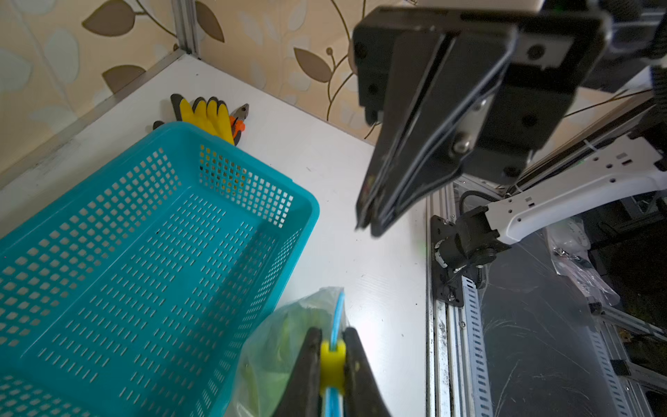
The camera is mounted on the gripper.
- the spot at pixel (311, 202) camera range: 36.6 centimeters
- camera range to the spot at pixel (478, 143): 13.1 centimeters
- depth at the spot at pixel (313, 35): 55.6 centimeters
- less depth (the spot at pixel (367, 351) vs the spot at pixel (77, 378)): The spot at pixel (77, 378)
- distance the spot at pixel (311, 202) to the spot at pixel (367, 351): 25.2 centimeters
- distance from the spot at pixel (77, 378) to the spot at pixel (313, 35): 68.5 centimeters
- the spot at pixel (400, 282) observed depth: 47.1 centimeters
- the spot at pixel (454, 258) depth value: 48.5 centimeters
